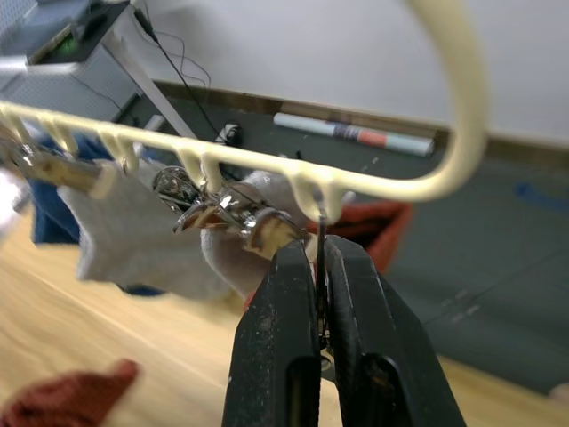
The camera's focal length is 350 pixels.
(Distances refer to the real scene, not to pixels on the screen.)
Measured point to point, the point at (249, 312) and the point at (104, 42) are 107 centimetres apart.
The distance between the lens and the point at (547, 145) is 93 centimetres.
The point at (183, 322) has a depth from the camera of 37 centimetres.
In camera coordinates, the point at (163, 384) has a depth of 34 centimetres.
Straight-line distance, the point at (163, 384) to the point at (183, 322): 6 centimetres.
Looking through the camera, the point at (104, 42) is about 91 centimetres away.
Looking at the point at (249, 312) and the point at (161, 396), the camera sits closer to the point at (249, 312).
